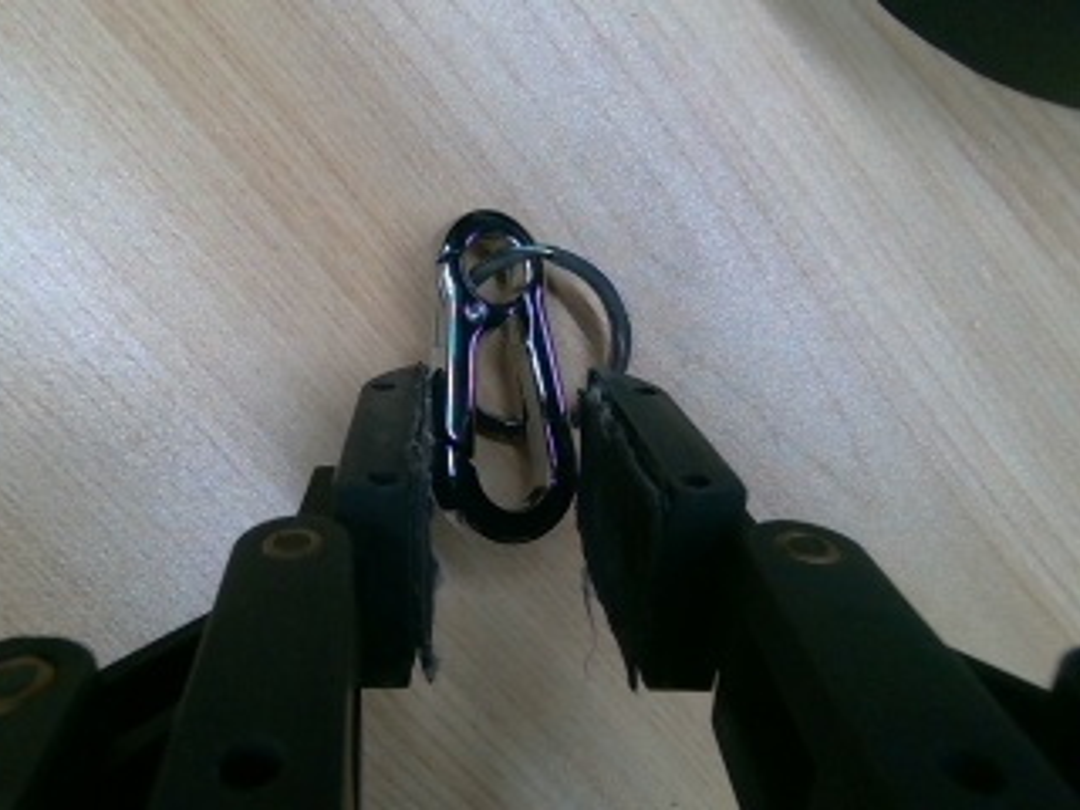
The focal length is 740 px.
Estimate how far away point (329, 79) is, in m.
0.111
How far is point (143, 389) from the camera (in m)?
0.112
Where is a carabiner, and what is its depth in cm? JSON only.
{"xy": [470, 312], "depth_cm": 9.3}
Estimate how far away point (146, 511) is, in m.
0.114
